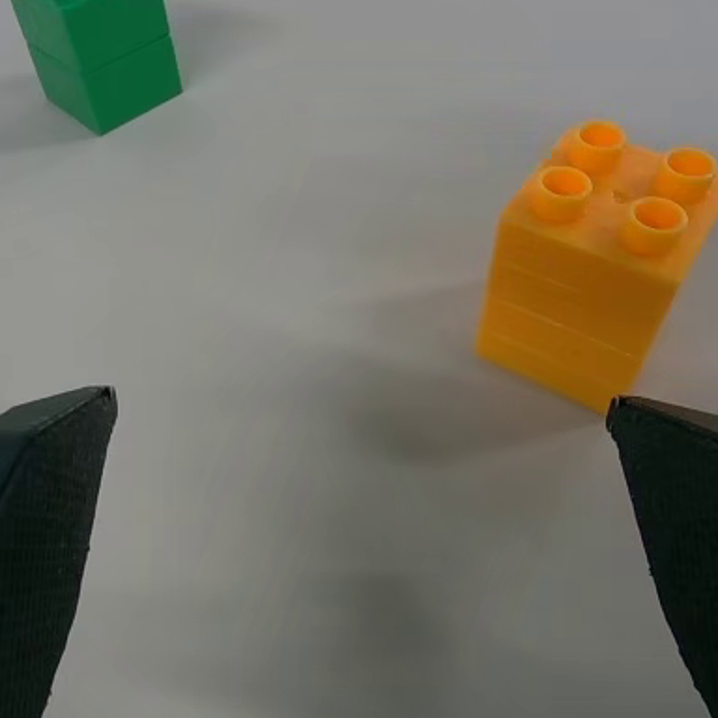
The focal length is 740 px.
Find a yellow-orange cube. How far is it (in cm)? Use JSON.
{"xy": [604, 260], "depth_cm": 13.4}
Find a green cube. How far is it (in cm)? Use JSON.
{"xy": [94, 34], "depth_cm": 21.3}
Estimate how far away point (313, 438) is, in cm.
15.7
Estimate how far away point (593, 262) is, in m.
0.135
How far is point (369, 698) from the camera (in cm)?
12.1
